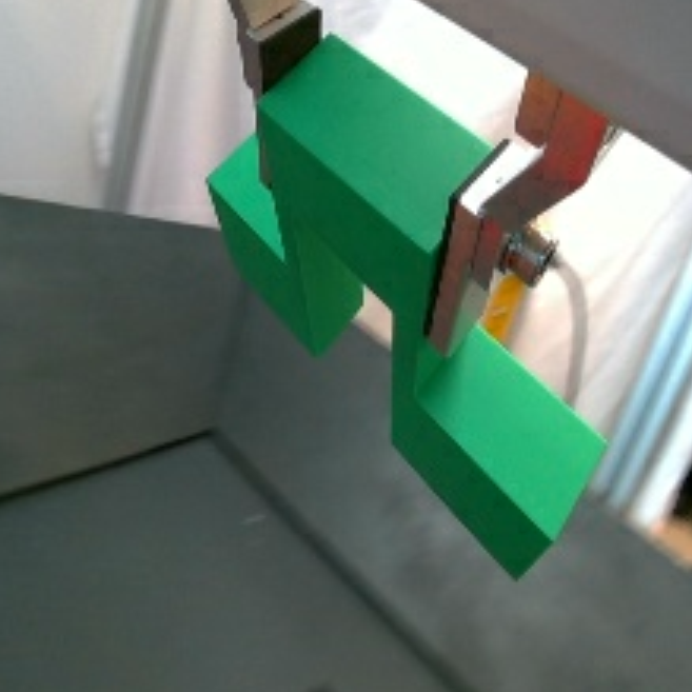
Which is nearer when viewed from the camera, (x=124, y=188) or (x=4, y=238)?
(x=4, y=238)

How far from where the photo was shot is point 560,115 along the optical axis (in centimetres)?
8.0

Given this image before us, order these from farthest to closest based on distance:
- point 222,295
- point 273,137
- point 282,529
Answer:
point 222,295 → point 282,529 → point 273,137

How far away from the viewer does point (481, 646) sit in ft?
1.545

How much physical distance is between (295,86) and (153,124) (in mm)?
902

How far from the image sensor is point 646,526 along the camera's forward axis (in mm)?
548

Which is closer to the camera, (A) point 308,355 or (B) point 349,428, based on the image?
(B) point 349,428

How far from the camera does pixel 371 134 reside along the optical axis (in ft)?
0.403

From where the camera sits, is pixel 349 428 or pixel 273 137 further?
pixel 349 428

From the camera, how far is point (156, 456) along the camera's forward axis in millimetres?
538

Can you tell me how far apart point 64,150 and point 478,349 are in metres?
0.981

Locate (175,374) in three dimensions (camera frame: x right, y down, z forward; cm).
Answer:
(-20.1, 2.5, 57.7)

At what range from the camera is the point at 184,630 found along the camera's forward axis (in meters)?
0.391

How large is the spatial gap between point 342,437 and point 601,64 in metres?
0.534

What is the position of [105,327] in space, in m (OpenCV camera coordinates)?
(-0.252, -0.015, 0.511)

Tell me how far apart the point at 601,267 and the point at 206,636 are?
509 millimetres

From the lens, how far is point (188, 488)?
0.522 meters

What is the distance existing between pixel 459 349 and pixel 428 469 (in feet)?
0.113

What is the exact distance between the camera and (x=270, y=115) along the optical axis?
0.414 feet

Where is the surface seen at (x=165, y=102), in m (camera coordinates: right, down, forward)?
(-0.336, -0.341, 0.905)

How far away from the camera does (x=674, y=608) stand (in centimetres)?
46.3

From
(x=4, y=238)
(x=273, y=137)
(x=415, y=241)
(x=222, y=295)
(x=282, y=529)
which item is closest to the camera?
(x=415, y=241)

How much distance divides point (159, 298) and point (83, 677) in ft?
1.066
